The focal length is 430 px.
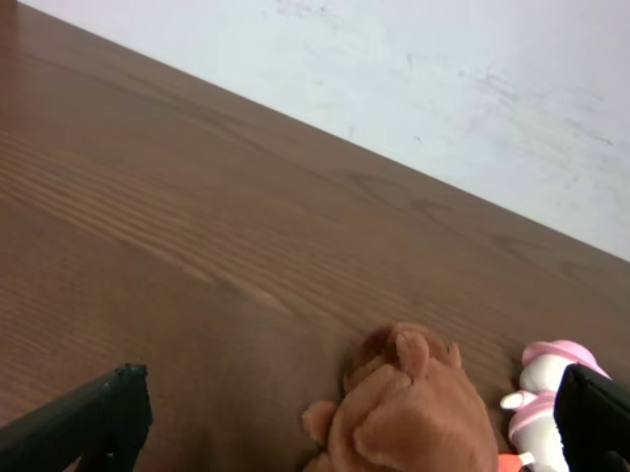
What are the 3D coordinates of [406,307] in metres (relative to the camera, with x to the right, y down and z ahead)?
(0.079, 0.061, 0.362)

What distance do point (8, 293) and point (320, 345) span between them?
0.636ft

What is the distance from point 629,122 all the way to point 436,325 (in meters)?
0.386

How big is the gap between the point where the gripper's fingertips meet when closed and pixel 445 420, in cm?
11.1

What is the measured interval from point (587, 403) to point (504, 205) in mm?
569

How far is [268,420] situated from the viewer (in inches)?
9.75

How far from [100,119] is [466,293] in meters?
0.404

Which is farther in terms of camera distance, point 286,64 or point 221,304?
point 286,64

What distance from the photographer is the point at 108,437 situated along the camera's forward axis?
88 millimetres

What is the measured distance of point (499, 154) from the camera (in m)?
0.557

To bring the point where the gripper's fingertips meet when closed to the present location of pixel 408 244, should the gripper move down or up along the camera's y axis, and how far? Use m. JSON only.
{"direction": "up", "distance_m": 0.025}

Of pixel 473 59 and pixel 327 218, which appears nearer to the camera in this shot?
pixel 327 218

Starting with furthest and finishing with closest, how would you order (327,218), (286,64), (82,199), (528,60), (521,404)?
(286,64), (528,60), (327,218), (82,199), (521,404)

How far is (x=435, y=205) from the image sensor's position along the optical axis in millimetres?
530

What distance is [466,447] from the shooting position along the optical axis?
0.184 meters

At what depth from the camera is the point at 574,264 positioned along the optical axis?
0.526 meters

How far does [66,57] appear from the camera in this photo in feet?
1.732

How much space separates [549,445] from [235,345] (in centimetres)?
20.7

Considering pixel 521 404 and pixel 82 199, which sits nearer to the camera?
pixel 521 404

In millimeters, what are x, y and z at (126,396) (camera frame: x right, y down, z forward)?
(-39, 34, 92)

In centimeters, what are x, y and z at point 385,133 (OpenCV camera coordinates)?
(9.7, -14.2, 58.1)

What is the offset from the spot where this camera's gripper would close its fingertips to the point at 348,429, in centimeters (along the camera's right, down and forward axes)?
(0.9, 5.7, 10.3)

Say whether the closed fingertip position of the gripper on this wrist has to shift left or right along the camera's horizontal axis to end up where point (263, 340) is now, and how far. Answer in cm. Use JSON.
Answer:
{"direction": "left", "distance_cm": 4.1}

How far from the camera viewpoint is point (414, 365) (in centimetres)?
19.9

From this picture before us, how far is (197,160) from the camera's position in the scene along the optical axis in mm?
442

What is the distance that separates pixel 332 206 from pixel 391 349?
25.3 centimetres

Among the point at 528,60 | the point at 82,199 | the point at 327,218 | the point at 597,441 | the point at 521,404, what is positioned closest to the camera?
the point at 597,441
